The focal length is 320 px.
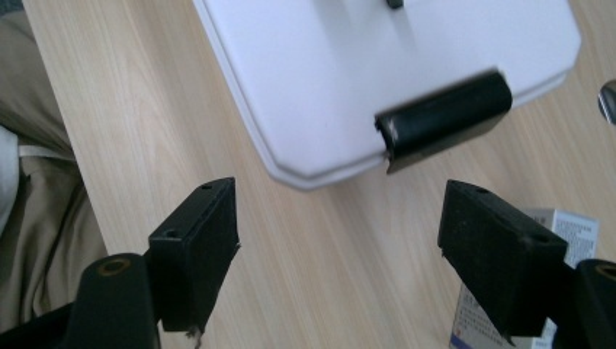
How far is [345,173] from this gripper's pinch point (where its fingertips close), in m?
0.038

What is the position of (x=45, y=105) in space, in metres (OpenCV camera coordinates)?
(-0.295, -0.078, 0.353)

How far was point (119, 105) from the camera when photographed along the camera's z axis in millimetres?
277

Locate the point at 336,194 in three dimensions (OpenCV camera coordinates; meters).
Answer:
(0.026, 0.018, 0.290)

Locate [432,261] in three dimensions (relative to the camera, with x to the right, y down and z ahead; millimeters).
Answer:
(116, 81, 294)

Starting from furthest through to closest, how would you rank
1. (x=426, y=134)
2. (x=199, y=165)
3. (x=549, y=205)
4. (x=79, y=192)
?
(x=79, y=192)
(x=549, y=205)
(x=199, y=165)
(x=426, y=134)

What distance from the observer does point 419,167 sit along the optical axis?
11.75 inches

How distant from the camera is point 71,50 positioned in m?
0.277

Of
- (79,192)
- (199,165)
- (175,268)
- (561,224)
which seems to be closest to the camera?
(175,268)

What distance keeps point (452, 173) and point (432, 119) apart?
177 mm

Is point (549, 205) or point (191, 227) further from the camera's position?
point (549, 205)

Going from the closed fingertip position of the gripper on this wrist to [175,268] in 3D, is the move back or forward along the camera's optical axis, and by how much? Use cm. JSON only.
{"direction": "back", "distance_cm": 4.6}

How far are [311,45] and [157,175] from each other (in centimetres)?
19.6

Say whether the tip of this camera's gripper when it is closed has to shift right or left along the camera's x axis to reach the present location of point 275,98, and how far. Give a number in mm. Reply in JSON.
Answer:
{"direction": "left", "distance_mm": 23}

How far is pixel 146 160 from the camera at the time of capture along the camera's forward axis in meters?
0.276

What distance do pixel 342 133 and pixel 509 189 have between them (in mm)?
245

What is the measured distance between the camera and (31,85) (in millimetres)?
345

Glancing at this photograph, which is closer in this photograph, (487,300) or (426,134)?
(487,300)

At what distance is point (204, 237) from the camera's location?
0.075 meters

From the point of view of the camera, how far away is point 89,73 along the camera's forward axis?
277mm

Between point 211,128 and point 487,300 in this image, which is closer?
point 487,300

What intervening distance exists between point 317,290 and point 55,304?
28.6 centimetres

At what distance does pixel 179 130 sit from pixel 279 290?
0.549 ft

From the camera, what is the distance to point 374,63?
148 mm

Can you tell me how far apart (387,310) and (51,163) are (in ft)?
1.261

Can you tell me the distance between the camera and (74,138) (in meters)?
0.271

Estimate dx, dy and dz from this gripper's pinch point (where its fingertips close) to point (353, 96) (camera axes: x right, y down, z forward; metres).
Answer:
(0.013, -0.042, 0.034)
